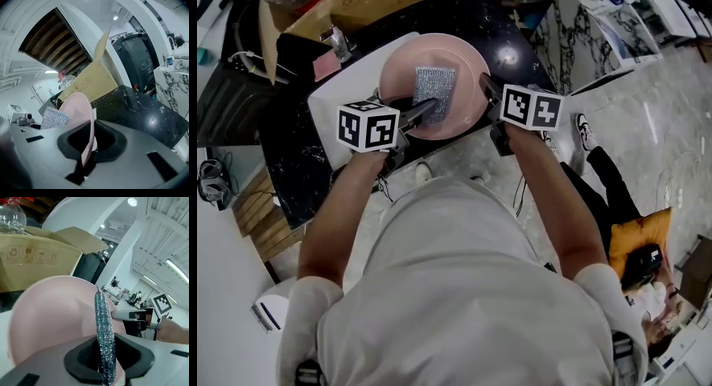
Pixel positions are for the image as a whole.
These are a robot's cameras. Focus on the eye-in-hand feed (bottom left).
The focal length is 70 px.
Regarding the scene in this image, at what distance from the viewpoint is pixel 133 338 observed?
0.210 ft

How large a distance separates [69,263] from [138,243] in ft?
9.92

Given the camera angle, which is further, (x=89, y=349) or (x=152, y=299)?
(x=152, y=299)

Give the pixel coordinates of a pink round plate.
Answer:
(50, 317)

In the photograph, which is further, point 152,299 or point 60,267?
point 60,267

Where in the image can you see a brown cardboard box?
(29,260)

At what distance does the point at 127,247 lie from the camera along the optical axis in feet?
3.86

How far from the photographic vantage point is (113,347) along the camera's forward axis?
6.6 cm

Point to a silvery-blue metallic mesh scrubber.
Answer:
[103,322]

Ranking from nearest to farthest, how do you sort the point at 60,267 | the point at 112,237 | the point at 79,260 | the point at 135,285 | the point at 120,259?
the point at 60,267, the point at 79,260, the point at 120,259, the point at 112,237, the point at 135,285

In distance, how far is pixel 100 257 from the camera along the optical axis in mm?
1067

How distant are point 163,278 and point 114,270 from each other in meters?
3.79

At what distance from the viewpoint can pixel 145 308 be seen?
0.15m

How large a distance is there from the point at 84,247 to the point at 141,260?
3834 millimetres

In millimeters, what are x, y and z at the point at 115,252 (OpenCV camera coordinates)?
(410, -838, 1289)

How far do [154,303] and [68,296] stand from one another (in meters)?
0.23

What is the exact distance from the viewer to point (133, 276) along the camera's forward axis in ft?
14.74

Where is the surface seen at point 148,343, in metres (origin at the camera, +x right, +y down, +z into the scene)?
(0.056, 0.055, 0.044)

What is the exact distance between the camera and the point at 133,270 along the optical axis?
4.46m

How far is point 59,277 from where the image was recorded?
5.30 inches
